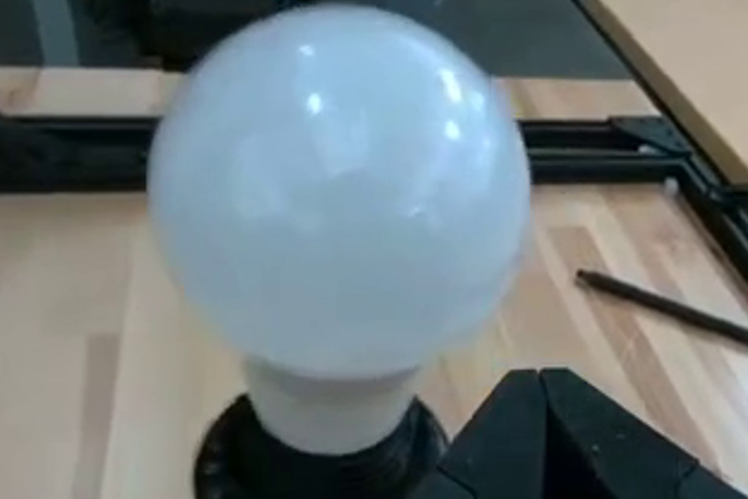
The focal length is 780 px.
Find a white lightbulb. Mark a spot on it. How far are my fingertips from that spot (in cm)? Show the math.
Where the fingertips would meet: at (563, 402), depth ≈ 10.9 cm
White lightbulb: at (339, 164), depth ≈ 10.1 cm
Forward = object depth - fingertip depth = 10.1 - 10.9 = -0.8 cm
Right of the fingertips ≈ -3.0 cm
Down from the fingertips ≈ -3.2 cm
Total distance = sqrt(forward^2 + right^2 + down^2) = sqrt((-0.8)^2 + (-3.0)^2 + (-3.2)^2) = 4.5 cm
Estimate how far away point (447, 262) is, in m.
0.107
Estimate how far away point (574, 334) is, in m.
0.497
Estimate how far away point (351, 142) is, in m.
0.102
